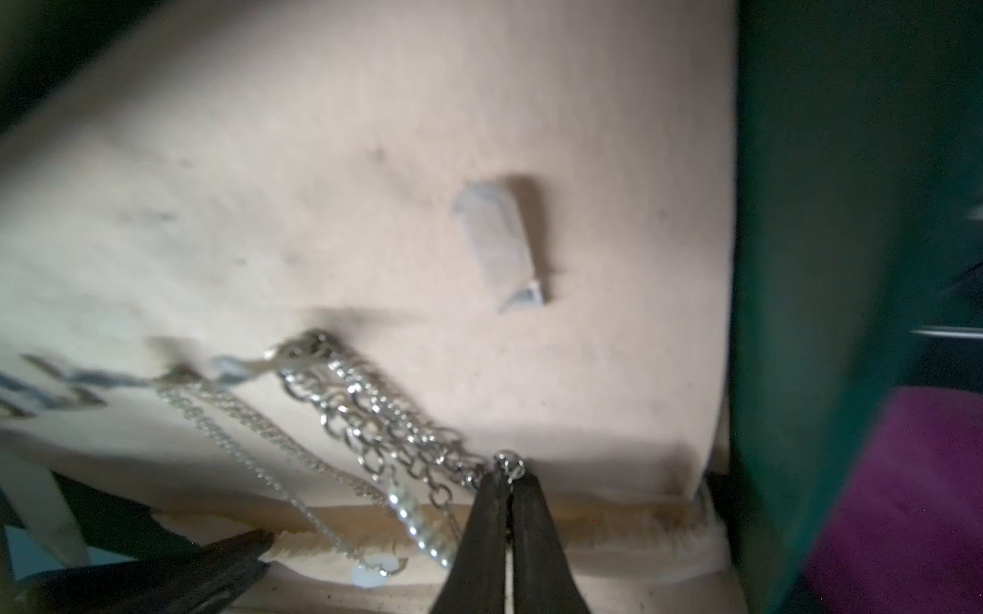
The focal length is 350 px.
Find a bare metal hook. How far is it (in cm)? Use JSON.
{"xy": [499, 244], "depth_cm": 5.1}
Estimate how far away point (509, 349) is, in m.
0.064
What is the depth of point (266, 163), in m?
0.047
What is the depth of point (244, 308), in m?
0.064
